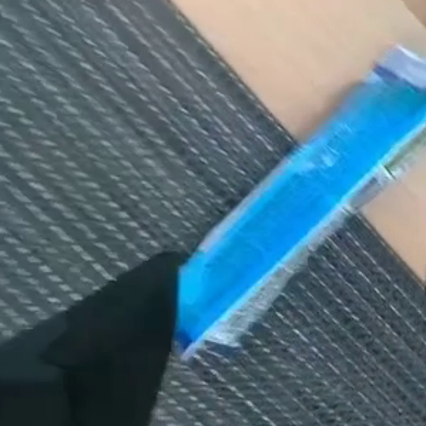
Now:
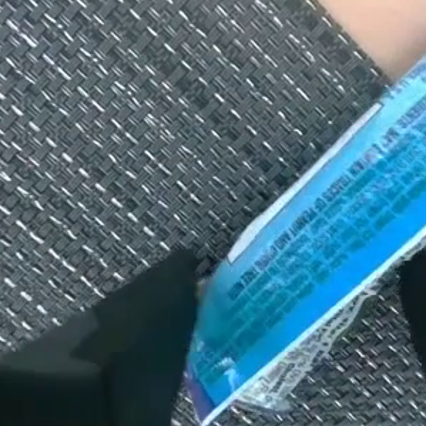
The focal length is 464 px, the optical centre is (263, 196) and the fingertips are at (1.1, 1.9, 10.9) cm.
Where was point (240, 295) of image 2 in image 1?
[208, 271]
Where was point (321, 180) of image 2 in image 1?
[257, 203]
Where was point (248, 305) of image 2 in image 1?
[213, 279]
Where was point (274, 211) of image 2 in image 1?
[227, 222]
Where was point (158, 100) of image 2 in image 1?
[154, 150]
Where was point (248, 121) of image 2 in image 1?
[211, 165]
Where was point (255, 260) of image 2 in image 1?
[217, 250]
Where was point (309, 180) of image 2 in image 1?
[250, 202]
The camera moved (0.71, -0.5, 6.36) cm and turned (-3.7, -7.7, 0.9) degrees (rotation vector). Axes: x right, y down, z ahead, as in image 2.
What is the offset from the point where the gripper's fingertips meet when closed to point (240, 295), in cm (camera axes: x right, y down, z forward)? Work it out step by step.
Same point in image 1: (208, 271)
Lens distortion: small
With the camera's turn undone = (208, 271) rotated by (3.7, 7.7, -0.9) degrees = (272, 240)
Parallax in y = 240 - 295 = -55 px
Pixels from centre = 240 - 196 = 44 px
Depth = (focal length * move down - pixels from centre * move ahead) / parallax = (464 * (-0.5) - 44 * 6.36) / (-55) = (-232 - 279.84) / (-55) = -511.84 / (-55) = 9.3 cm
Right of the camera = (x - centre x) * depth / focal length = (240 - 263) * 9.3 / 464 = -0.5 cm
Down from the camera = (y - centre y) * depth / focal length = (295 - 196) * 9.3 / 464 = 2.0 cm
From the fingertips = (right, down, depth) - fingertips = (-0.5, 2.0, 9.3) - (1.1, 1.9, 10.9) = (-1.6, 0.1, -1.6) cm
Would closing now pinch that exact spot? yes
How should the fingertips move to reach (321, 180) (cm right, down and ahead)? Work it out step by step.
Same point in image 1: (257, 203)
Lens distortion: small
With the camera's turn undone = (257, 203) rotated by (3.7, 7.7, -0.9) degrees = (320, 173)
Parallax in y = 173 - 180 = -7 px, too small to triangulate
Estimated depth: about 9.1 cm
Right of the camera = (x - centre x) * depth / focal length = (321 - 263) * 9.1 / 464 = 1.1 cm
Down from the camera = (y - centre y) * depth / focal length = (180 - 196) * 9.1 / 464 = -0.3 cm
From the fingertips = (right, down, depth) - fingertips = (1.1, -0.3, 9.1) - (1.1, 1.9, 10.9) = (0.0, -2.2, -1.8) cm
Would closing now pinch that exact spot? no
